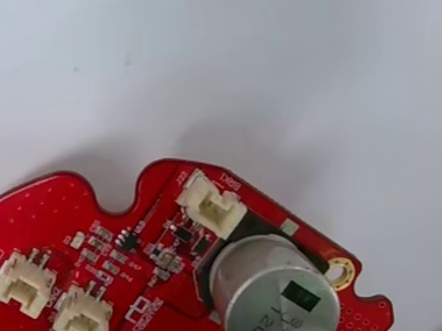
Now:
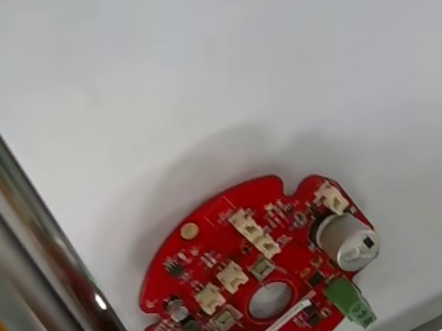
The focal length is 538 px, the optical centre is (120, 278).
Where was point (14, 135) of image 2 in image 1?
out of view
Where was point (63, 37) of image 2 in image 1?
out of view
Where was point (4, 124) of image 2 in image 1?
out of view
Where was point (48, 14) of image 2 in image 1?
out of view
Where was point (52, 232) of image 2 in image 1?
out of view
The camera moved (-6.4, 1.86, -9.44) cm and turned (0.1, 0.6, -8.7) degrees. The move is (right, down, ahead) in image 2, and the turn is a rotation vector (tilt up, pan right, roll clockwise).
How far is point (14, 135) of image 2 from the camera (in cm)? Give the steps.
Match in image 1: out of view, so can't triangulate
Depth by eye ≈ 17.5 cm
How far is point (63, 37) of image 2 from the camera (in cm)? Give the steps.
Match in image 1: out of view, so can't triangulate
Depth by eye ≈ 16.5 cm
